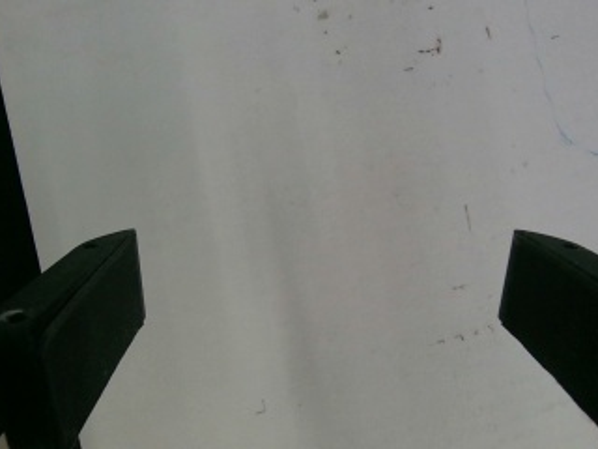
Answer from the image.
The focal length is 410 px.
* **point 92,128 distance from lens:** 220 mm
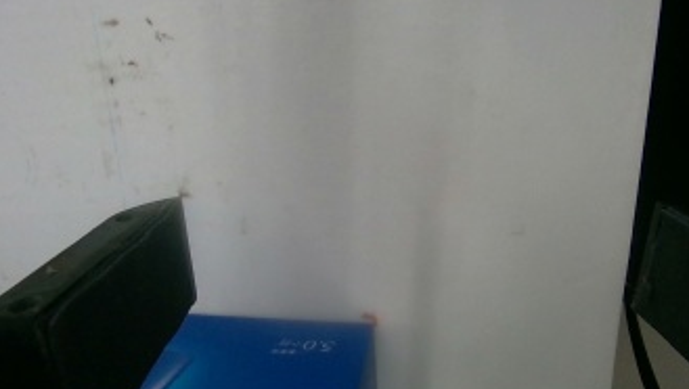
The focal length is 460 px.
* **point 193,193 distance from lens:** 277 mm
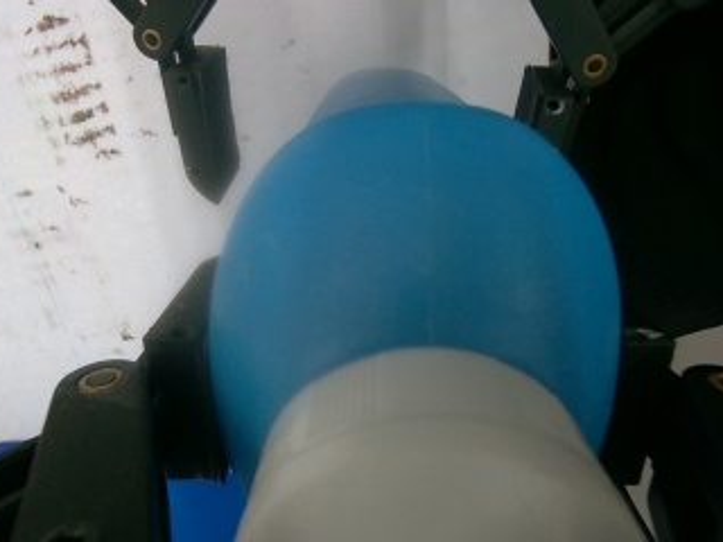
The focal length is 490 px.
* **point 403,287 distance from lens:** 68 mm
